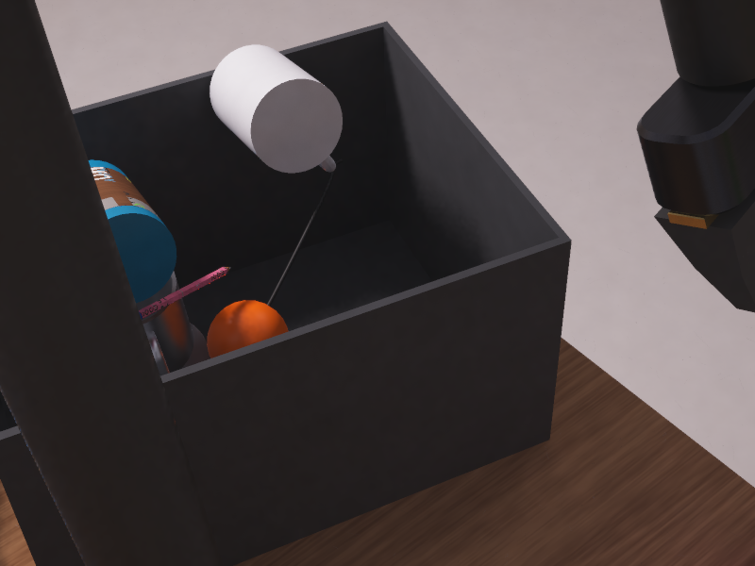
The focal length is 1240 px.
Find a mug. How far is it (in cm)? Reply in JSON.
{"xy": [276, 109], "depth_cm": 91.5}
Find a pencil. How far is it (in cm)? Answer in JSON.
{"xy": [183, 291], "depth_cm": 91.8}
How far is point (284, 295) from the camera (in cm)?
112.0
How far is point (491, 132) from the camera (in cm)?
230.3
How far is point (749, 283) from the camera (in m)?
0.575
